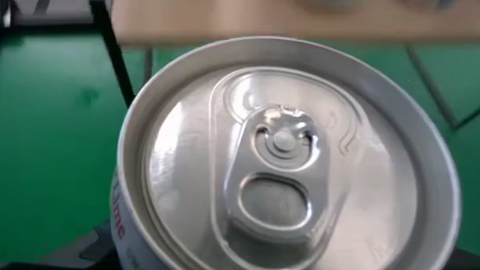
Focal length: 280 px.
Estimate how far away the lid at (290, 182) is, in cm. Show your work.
Physical size ≈ 6.9 cm
Edges: (145, 164), (416, 199)
Size in the image = √((416 - 145)² + (199 - 164)²) = 273 px
Depth = focal length × physical size / size in the image = 280 × 6.9 / 273 = 7.1 cm
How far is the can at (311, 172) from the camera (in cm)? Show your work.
Physical size ≈ 8.1 cm
Edges: (115, 172), (455, 172)
Size in the image = 455 - 115 = 340 px
Depth = focal length × physical size / size in the image = 280 × 8.1 / 340 = 6.7 cm
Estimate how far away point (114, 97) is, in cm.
37.3
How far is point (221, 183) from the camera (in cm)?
6.7
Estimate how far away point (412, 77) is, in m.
0.405
